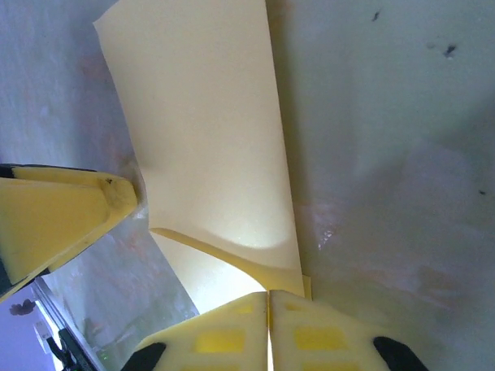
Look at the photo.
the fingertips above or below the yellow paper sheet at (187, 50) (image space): below
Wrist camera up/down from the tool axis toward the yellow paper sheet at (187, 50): up
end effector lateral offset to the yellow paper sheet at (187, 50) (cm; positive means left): 2.8
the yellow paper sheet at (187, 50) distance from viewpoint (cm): 11.1
